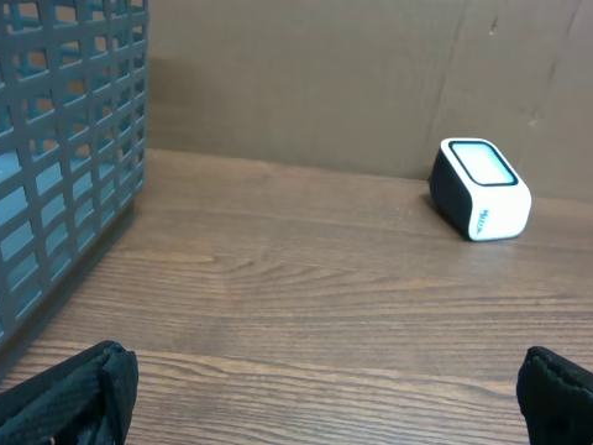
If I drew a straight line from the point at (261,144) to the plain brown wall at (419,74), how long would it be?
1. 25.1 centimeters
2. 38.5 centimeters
1

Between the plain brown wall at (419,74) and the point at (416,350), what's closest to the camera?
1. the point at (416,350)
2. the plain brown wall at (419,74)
1

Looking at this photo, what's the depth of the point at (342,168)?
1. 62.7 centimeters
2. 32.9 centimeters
1

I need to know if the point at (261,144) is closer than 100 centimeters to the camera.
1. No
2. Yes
2

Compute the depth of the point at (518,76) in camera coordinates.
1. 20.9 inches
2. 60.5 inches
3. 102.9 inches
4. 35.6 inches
1

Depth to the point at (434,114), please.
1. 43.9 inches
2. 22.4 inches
2

